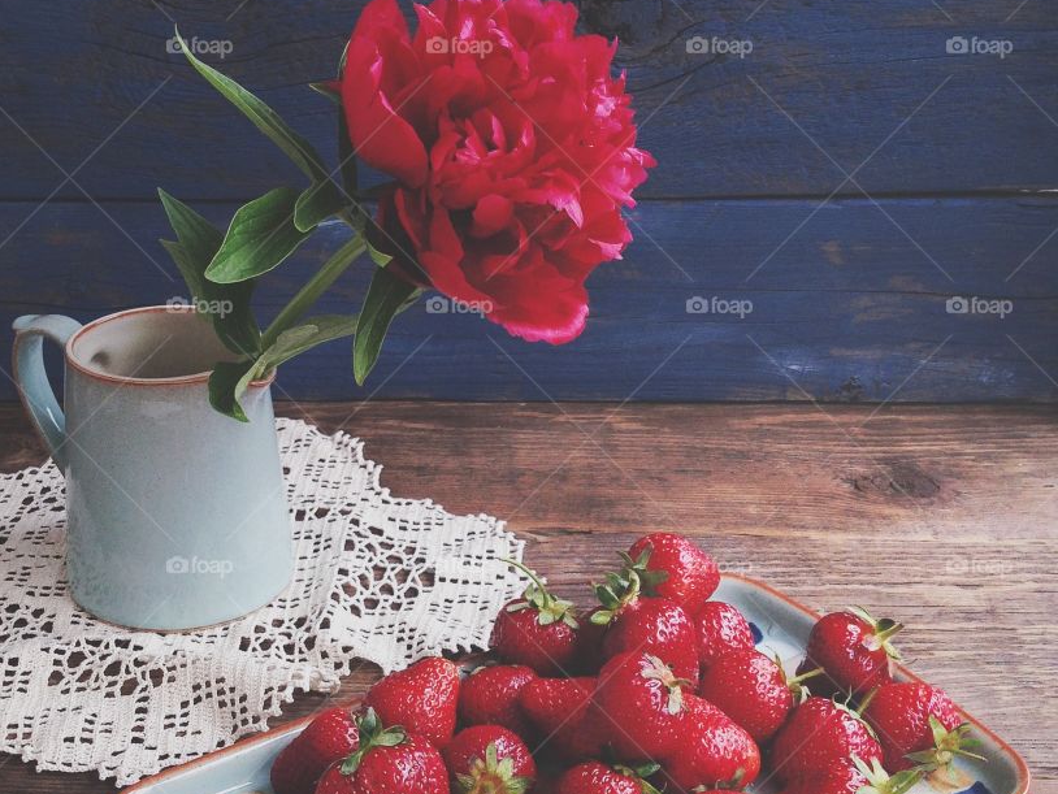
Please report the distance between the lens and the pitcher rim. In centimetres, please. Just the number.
69.3
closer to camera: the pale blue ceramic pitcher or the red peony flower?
red peony flower
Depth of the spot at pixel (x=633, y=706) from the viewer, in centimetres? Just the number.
62.7
